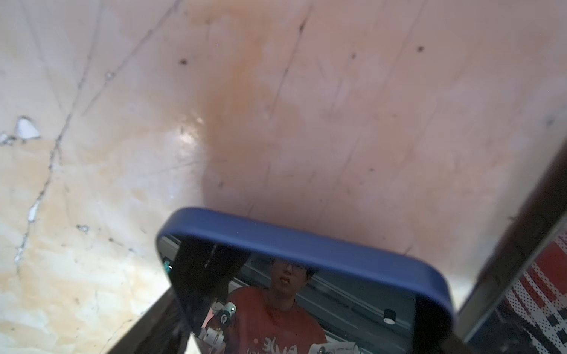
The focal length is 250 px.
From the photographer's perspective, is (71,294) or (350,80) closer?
(350,80)

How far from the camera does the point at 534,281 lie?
0.266 ft

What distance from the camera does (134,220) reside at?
0.088m

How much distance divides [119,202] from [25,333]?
11.4 centimetres

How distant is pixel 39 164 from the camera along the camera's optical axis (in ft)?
0.254

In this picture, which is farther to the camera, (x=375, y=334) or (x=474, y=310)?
(x=474, y=310)

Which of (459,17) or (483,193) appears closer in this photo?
(459,17)

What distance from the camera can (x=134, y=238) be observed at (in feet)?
0.306

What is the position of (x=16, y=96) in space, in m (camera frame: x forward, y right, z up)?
(0.066, -0.070, 0.020)

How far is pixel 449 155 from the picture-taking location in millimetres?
68

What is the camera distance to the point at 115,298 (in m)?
0.116

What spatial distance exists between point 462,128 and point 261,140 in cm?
5.2

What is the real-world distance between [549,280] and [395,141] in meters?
0.067

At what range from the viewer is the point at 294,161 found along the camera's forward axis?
72mm

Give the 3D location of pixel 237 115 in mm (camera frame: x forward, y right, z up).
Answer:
(65, -12, 15)

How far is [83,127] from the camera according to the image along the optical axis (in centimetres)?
6.9

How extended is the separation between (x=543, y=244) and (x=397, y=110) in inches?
2.19
